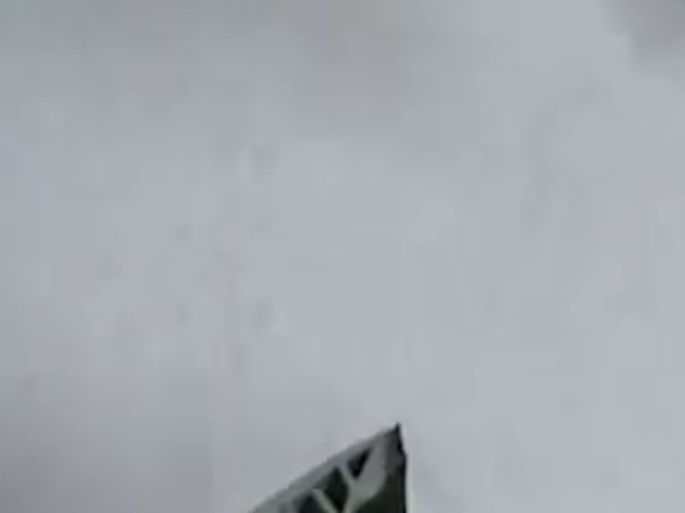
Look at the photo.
**Question:** How far back from the lens is point (585, 371)? (Unit: mm)
**Answer:** 210 millimeters

**Question:** Tell me the distance from the viewpoint to point (383, 340). (Unit: mm)
**Answer:** 215 millimeters

**Question:** Report the depth value at point (366, 56). (Unit: mm)
**Answer:** 205 millimeters

**Question:** I'd like the distance from the camera to point (507, 89). (Unit: mm)
**Answer:** 202 millimeters

**Question:** What depth would a depth sensor at the camera report for point (1, 406)? (Unit: mm)
**Answer:** 228 millimeters

**Question:** Can you tell how far point (321, 258) is from the camera? (Unit: mm)
**Answer:** 213 millimeters

**Question:** Distance from point (504, 235) to point (507, 89)? (Unit: mm)
**Answer:** 28 millimeters

**Question:** Distance of point (504, 235) from the lens? (Unit: mm)
**Answer:** 207 millimeters

